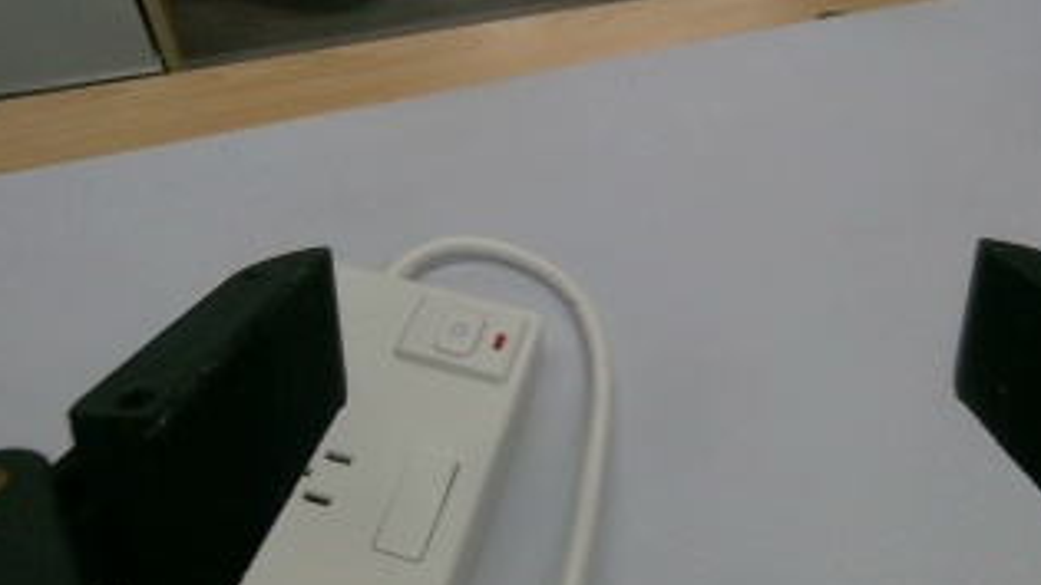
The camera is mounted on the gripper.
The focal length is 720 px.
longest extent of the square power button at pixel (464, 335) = 3.7 cm
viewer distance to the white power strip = 18.3 cm
